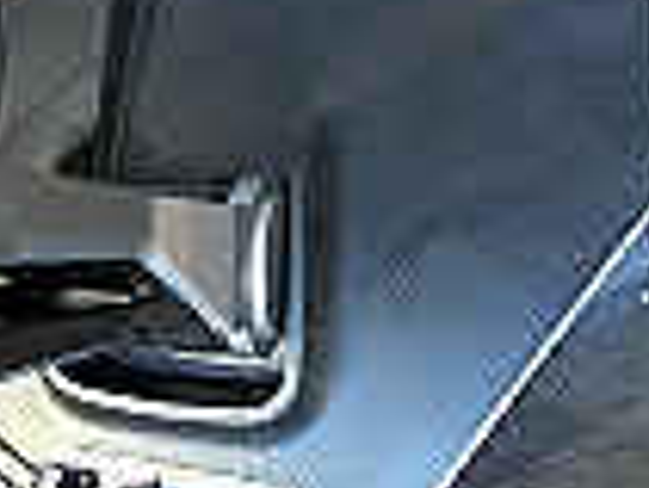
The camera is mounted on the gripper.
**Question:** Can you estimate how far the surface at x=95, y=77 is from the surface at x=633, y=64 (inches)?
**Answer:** 16.6

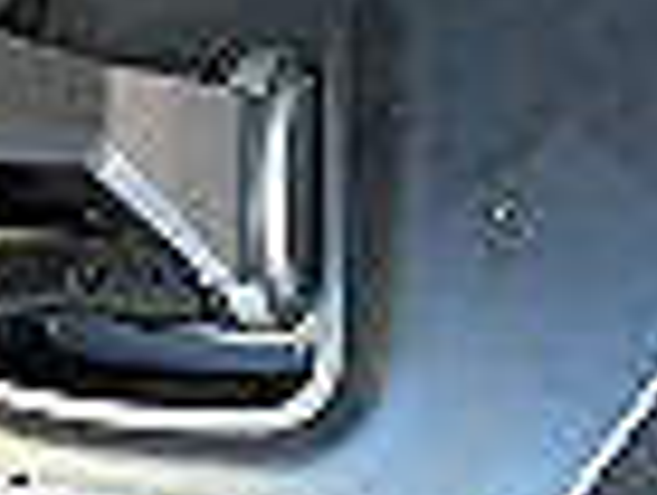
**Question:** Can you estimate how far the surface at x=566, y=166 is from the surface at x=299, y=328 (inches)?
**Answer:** 5.7

